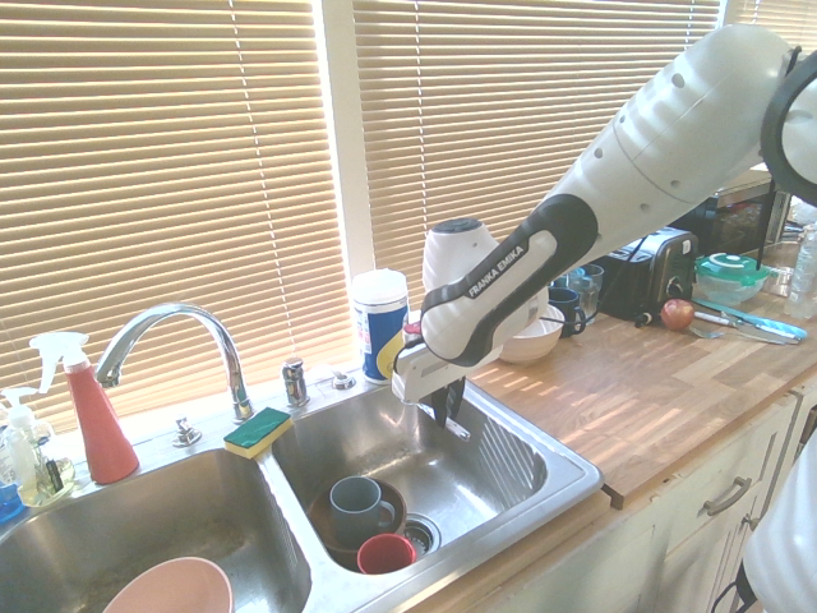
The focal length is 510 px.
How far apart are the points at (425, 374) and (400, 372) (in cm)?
4.1
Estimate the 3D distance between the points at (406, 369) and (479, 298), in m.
0.215
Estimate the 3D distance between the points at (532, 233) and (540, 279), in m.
0.045
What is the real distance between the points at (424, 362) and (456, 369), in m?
0.076
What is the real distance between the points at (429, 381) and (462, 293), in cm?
23.5
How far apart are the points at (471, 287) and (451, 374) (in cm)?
26.4
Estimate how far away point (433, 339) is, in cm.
58.8
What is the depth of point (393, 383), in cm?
74.3
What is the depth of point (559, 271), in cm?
48.1
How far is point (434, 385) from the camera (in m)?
0.759
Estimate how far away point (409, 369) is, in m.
0.711
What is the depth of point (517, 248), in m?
0.494
